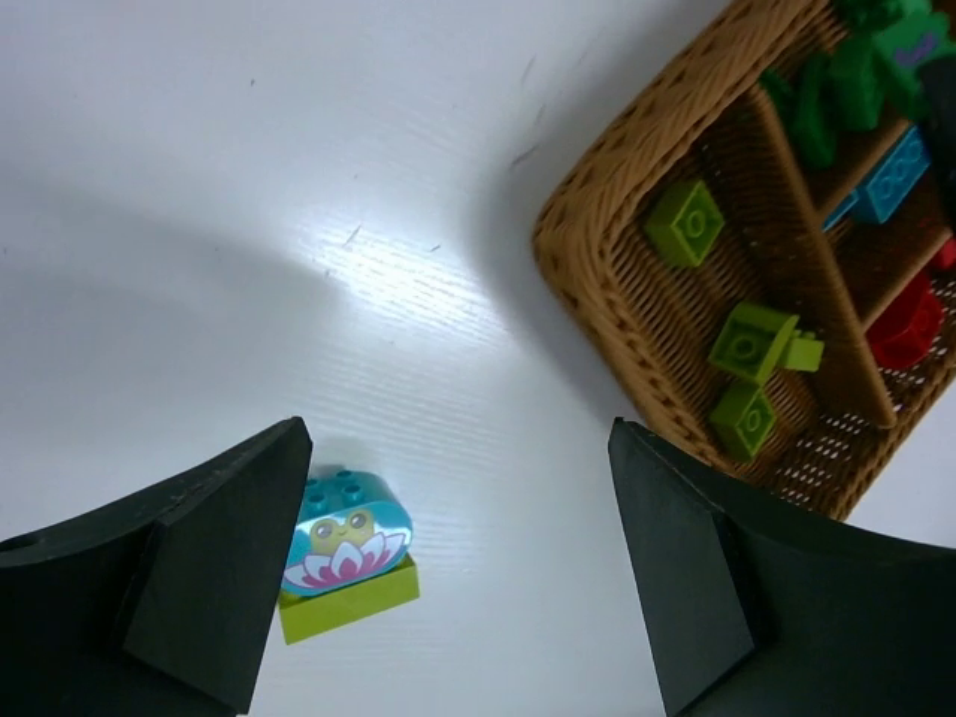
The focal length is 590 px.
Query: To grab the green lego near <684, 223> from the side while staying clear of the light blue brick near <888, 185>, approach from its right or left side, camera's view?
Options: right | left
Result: left
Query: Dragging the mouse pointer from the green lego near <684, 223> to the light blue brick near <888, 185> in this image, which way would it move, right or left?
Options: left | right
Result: right
